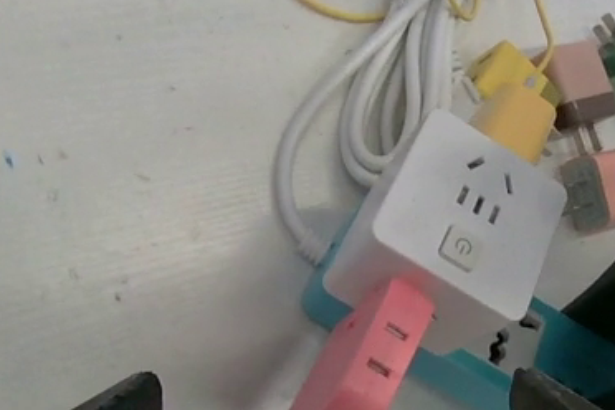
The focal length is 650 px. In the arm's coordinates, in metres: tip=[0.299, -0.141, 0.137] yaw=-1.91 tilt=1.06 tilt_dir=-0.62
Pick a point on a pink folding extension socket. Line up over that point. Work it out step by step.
Pink folding extension socket: pixel (341, 404)
Where the gripper would land: (208, 376)
Error right in the image ≈ 0.016 m
Error up in the image ≈ -0.007 m
Image right, in the arm's axes = (cos(yaw), sin(yaw)) = (cos(-1.91), sin(-1.91)) = (-0.333, -0.943)
Image up, in the arm's axes = (-sin(yaw), cos(yaw)) = (0.943, -0.333)
Move = error right × image right + error up × image up = 0.016 × (-0.333, -0.943) + (-0.007) × (0.943, -0.333) = (-0.012, -0.013) m
Goal = tip + move = (0.299, -0.141) + (-0.012, -0.013) = (0.287, -0.154) m
Length of the move = √((-0.012)² + (-0.013)²) = 0.018 m
Lined up before moving (within 0.02 m)? 0.018 < 0.02, so yes
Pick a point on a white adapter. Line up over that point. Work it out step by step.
White adapter: pixel (458, 219)
Where the gripper would land: (208, 376)
Error right in the image ≈ 0.055 m
Error up in the image ≈ 0.050 m
Image right, in the arm's axes = (cos(yaw), sin(yaw)) = (cos(-1.91), sin(-1.91)) = (-0.333, -0.943)
Image up, in the arm's axes = (-sin(yaw), cos(yaw)) = (0.943, -0.333)
Move = error right × image right + error up × image up = 0.055 × (-0.333, -0.943) + 0.050 × (0.943, -0.333) = (0.029, -0.069) m
Goal = tip + move = (0.299, -0.141) + (0.029, -0.069) = (0.328, -0.210) m
Length of the move = √(0.029² + (-0.069)²) = 0.075 m
Lined up before moving (within 0.02 m)? 0.075 ≥ 0.02, so no
